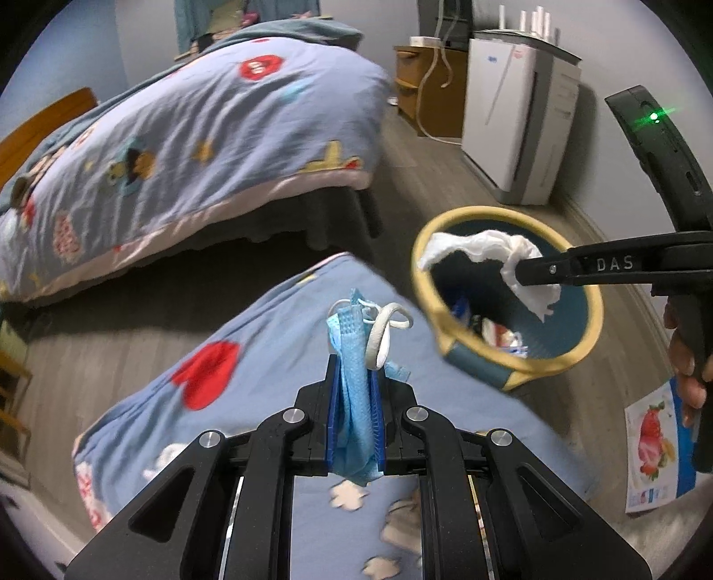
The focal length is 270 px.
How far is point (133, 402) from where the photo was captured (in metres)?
0.223

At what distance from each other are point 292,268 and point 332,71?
0.472 metres

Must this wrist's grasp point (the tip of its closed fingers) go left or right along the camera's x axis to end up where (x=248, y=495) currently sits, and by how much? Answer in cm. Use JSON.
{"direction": "left", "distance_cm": 2.4}

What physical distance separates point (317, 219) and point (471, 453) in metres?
0.470

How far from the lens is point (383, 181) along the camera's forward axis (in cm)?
92.0

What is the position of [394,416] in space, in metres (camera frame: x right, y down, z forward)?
(0.012, 0.038, 0.080)

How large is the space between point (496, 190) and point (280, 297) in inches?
33.70

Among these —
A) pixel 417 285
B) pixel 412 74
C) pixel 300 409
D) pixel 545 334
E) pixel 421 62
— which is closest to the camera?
pixel 300 409

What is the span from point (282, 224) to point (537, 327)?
0.505 m

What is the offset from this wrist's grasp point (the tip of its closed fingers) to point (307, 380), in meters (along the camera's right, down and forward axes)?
(-0.048, 0.049, 0.125)

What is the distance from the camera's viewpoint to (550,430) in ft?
0.647

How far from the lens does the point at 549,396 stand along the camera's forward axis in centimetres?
42.6

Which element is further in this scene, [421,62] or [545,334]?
[421,62]

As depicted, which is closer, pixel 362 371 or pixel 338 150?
pixel 362 371

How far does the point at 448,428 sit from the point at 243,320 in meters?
0.271

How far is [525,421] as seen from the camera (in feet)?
0.675

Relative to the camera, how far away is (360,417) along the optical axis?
0.287 ft

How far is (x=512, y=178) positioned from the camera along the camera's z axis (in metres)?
0.733

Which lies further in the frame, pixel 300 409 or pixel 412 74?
pixel 412 74

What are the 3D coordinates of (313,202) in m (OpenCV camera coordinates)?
(-0.076, -0.162, 0.460)

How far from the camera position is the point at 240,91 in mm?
310

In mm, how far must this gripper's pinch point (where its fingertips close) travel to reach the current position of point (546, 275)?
128

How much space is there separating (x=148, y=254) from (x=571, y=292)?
2.483 ft

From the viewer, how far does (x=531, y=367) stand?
0.693 ft

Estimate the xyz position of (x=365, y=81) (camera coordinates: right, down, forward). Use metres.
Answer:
(0.012, -0.295, 0.296)

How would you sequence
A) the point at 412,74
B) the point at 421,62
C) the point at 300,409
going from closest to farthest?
1. the point at 300,409
2. the point at 421,62
3. the point at 412,74

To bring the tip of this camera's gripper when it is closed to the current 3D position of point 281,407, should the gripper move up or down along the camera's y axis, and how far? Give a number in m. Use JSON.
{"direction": "down", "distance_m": 0.072}
